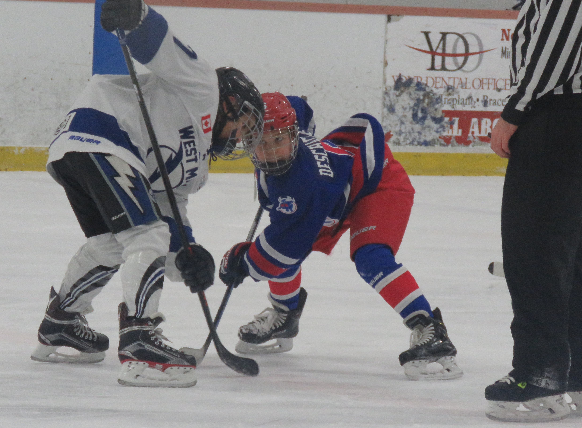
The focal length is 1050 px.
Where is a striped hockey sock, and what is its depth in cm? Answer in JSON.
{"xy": [390, 279], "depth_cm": 374.2}
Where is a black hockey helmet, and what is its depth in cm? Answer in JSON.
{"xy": [238, 113], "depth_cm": 360.6}
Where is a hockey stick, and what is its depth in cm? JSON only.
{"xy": [222, 352], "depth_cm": 361.2}
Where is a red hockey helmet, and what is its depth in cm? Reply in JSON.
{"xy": [276, 136], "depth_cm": 368.5}
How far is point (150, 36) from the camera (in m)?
3.444
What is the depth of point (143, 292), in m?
3.378
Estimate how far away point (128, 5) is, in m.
3.372
